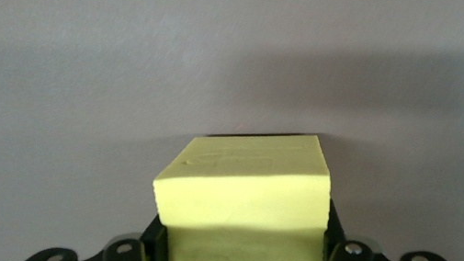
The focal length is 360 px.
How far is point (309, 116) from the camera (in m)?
0.19
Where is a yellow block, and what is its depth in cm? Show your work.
Position in the image: (242, 199)
Edges: (163, 222), (326, 222)
Size in the image = 326 - 163 = 163 px
Physical size ~ 6.0 cm
Depth = focal length * physical size / size in the image = 360 * 6.0 / 163 = 13.3 cm
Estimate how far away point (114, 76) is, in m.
0.19
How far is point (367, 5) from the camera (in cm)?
18.1
